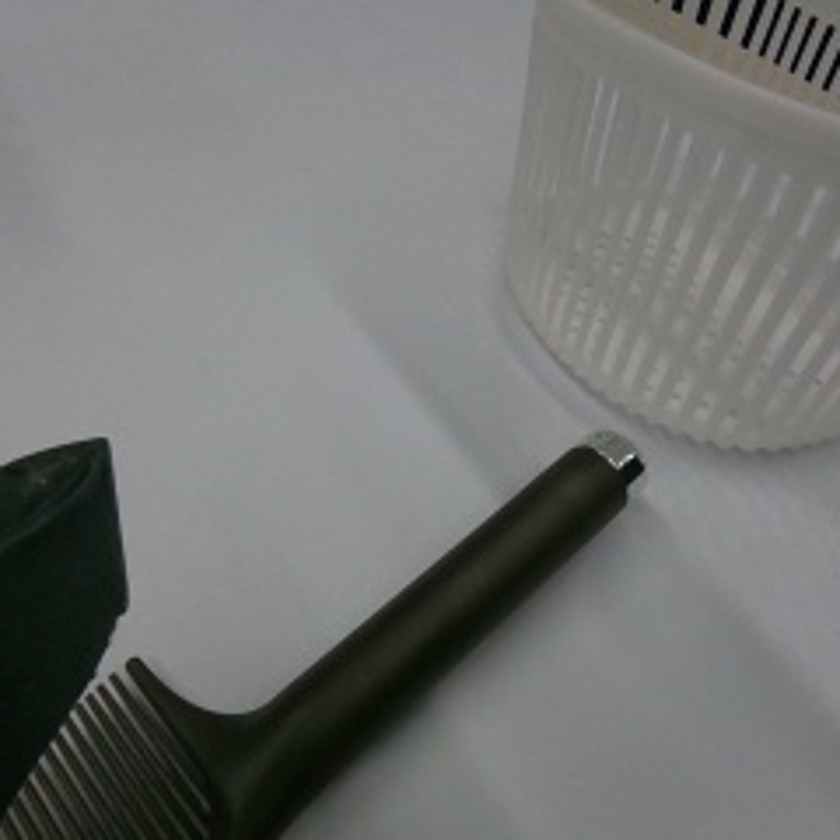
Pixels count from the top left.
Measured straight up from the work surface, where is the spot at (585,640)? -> 0 in
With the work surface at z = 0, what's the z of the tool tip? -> 3 in
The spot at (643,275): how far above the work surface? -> 2 in
